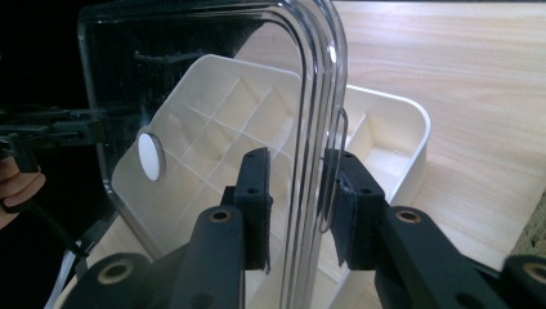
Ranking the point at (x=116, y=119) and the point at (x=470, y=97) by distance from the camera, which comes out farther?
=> the point at (x=116, y=119)
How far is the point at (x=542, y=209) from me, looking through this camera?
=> 0.185 m
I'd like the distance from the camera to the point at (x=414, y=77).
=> 0.284 m
